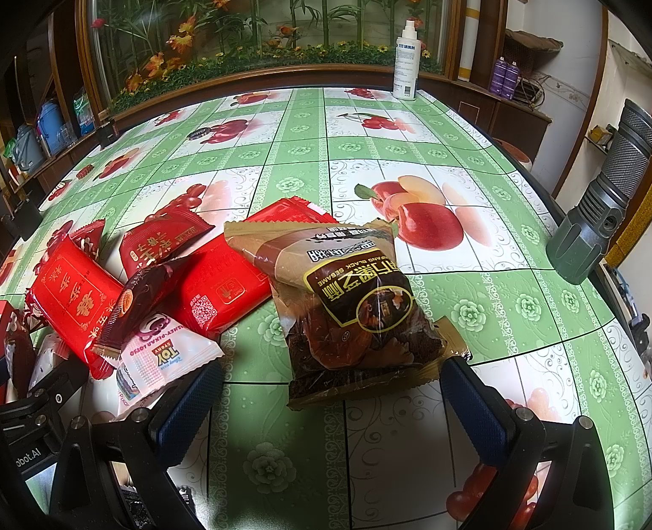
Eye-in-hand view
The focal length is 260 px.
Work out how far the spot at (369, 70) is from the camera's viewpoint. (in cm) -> 90.4 centimeters.
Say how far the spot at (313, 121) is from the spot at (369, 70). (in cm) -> 91.4 centimeters.
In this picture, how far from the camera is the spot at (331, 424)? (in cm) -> 9.4 centimeters.
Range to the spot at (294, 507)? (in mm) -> 70 millimeters.
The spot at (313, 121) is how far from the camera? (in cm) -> 31.1 centimeters.
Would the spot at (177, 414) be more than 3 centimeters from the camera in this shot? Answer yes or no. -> Yes.
